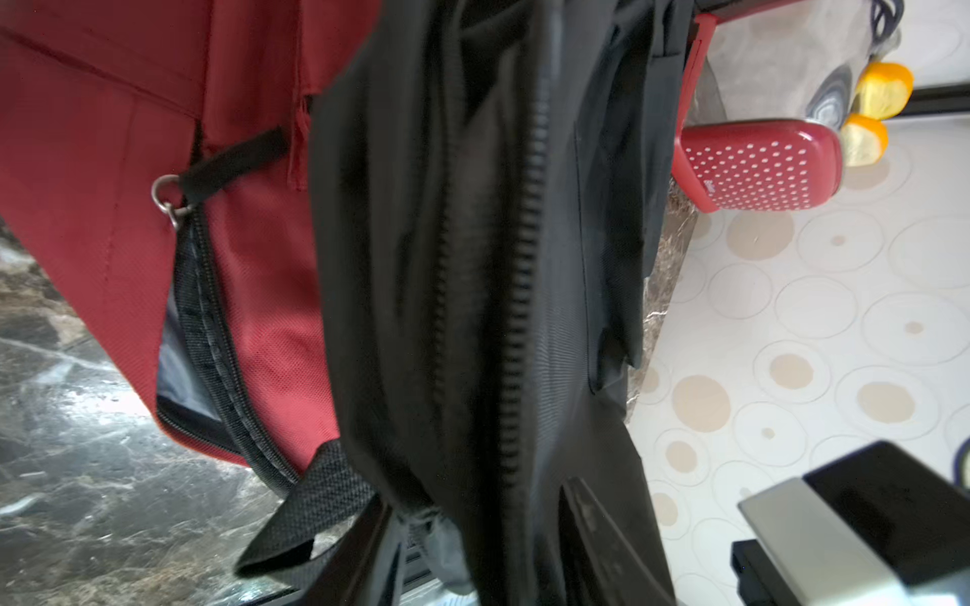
Test item: indicate whether the black fabric at pixel (x=240, y=158) is located left or right of the gripper. Answer in a sentence. Relative to the end effector, the black fabric at pixel (x=240, y=158) falls on the left.
Looking through the wrist camera, do I go up or down to face the black fabric at pixel (x=240, y=158) head-on? Answer in a sentence. To be aimed dead at the black fabric at pixel (x=240, y=158), I should move in my camera view up.
Please estimate how far the black fabric at pixel (x=240, y=158) lies ahead of the gripper tips along its pointing axis. Answer in a sentence. Projected onto the approach axis, the distance from the fingertips to the black fabric at pixel (x=240, y=158) comes to 83 mm.
